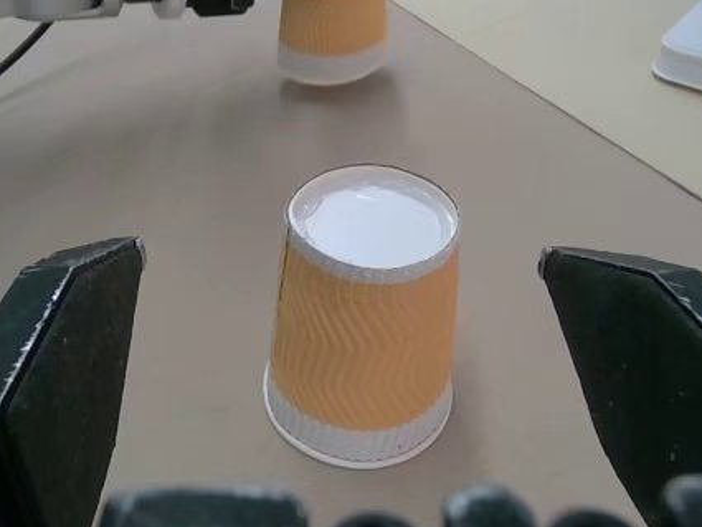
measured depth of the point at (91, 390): 8 centimetres
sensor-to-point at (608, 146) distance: 39 centimetres
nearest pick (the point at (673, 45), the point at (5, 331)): The point at (5, 331)
